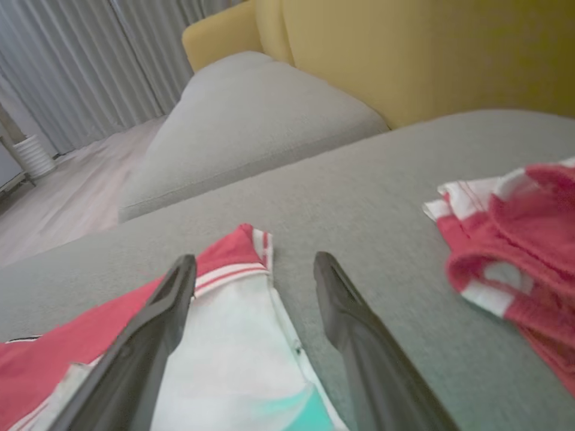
[request] Point (128, 106) nearer to the lens than point (493, 34)?
[reply] no
[request] What's the camera's distance to point (281, 269)? Measure in cm. Reply in plain English.
[reply] Point (281, 269) appears at a camera distance of 21.0 cm.
[request] Find the depth of point (394, 222). Measure in cm. Reply in plain English.
[reply] The distance between the lens and point (394, 222) is 22.6 cm.
[request] In this picture, how far from the camera is point (189, 57)? Measure in cm. Reply in plain English.
[reply] Point (189, 57) lies at roughly 243.4 cm from the camera.
[request] What's the distance from my viewpoint to point (167, 105)? Measure in cm. Reply in plain English.
[reply] Measured from the camera, point (167, 105) is 333.4 cm away.
[request] what depth is point (171, 150) at
Measure in cm. Reply in plain English.
[reply] The camera depth at point (171, 150) is 63.7 cm.
[request] Work out how far point (128, 106) is from point (167, 105). Measure in cm. Reply in plain English.
[reply] Point (128, 106) and point (167, 105) are 44.0 cm apart.
[request] Estimate the real-world distance between point (171, 150) and point (493, 34). Measure in cm. Reply in plain English.
[reply] The distance from point (171, 150) to point (493, 34) is 57.7 cm.
